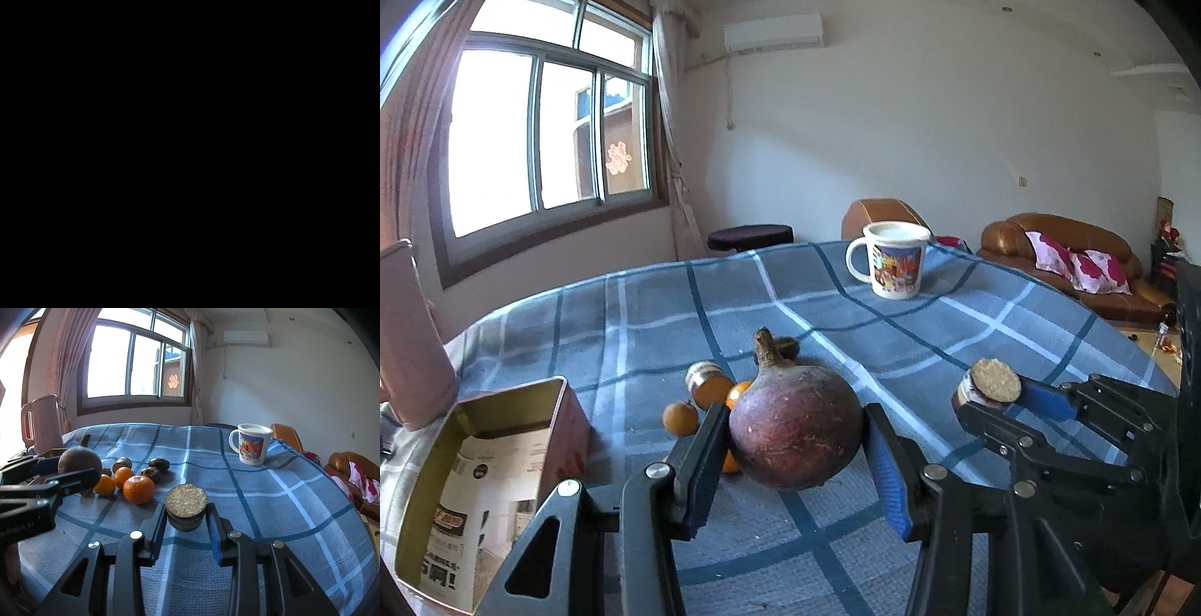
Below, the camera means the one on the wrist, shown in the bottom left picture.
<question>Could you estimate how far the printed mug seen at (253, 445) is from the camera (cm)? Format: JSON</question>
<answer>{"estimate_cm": 33}</answer>
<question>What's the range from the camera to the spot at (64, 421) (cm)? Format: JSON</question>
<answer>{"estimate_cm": 80}</answer>
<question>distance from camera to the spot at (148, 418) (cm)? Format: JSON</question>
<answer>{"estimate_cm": 171}</answer>
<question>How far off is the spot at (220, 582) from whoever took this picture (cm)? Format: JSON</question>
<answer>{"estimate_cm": 10}</answer>
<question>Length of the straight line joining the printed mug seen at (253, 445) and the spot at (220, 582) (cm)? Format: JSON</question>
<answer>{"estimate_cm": 31}</answer>
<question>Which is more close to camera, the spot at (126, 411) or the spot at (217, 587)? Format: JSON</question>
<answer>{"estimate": "spot at (217, 587)"}</answer>
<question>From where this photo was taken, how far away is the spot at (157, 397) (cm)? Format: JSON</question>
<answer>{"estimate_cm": 181}</answer>
